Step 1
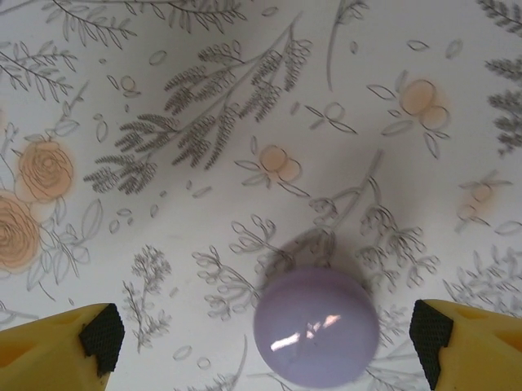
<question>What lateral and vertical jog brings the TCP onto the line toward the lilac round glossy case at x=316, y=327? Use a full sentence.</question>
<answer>The move is 1.9 centimetres to the right and 2.3 centimetres down.</answer>
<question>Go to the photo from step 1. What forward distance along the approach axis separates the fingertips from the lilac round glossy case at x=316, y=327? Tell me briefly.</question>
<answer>About 1.7 centimetres, forward only.</answer>
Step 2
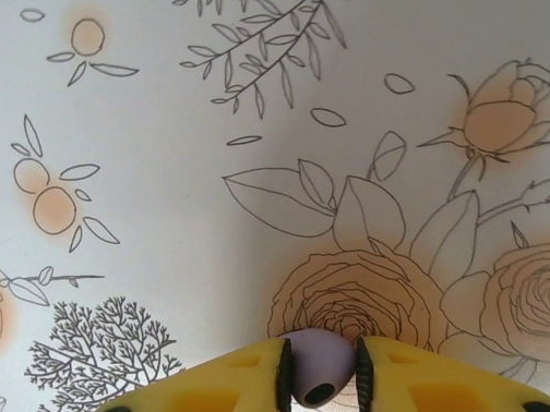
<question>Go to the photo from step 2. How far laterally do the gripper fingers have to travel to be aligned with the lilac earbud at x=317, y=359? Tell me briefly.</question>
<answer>I'd say 0.2 centimetres to the left.</answer>
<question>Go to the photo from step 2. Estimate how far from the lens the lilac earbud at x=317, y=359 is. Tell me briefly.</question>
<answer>Depth: 9.2 centimetres.</answer>
